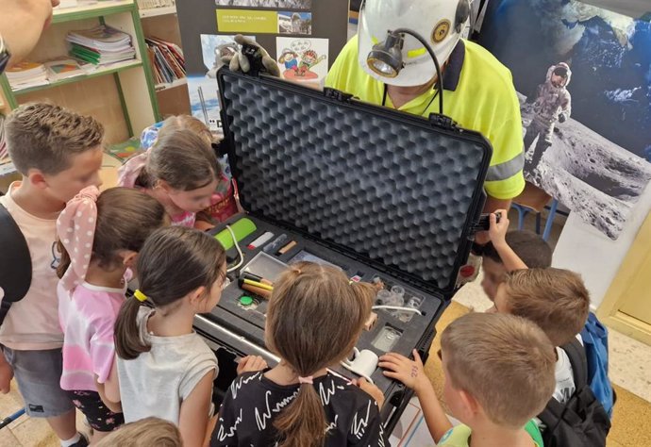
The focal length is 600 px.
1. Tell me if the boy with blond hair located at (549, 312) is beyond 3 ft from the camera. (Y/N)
Y
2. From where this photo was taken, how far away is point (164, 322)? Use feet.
Around 4.0 ft
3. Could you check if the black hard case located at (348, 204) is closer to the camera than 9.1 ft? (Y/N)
Y
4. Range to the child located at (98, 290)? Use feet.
Around 4.3 ft
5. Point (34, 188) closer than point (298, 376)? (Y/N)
N
